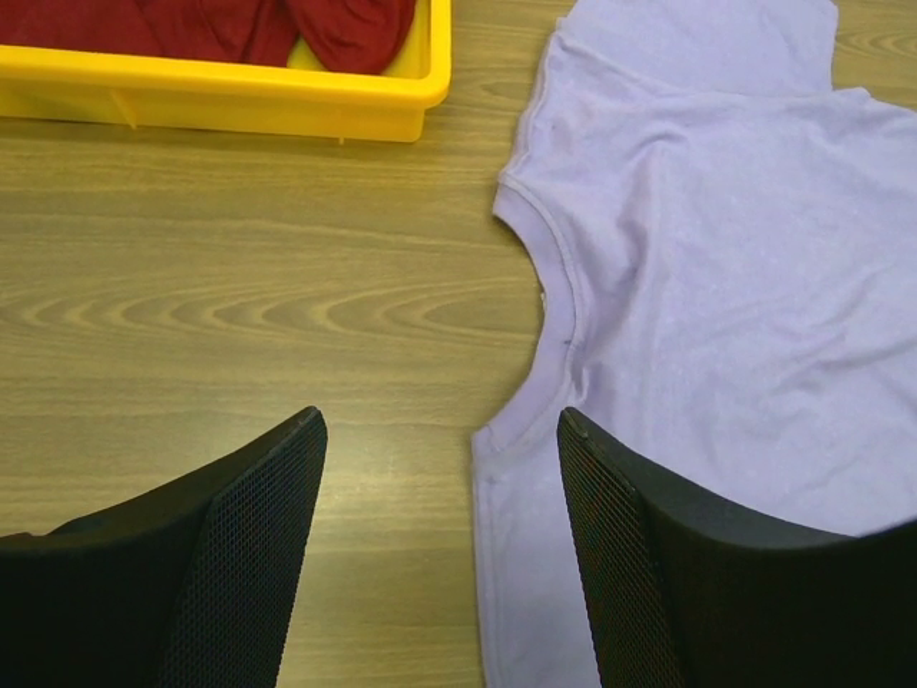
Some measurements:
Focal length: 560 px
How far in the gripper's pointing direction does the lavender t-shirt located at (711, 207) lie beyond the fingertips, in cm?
approximately 24 cm
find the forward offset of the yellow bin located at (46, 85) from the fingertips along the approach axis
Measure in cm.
approximately 23 cm
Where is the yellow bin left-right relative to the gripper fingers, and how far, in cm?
left: 22 cm
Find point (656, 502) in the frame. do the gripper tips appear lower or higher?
higher
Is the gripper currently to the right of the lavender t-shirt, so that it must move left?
no
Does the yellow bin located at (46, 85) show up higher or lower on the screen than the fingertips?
higher
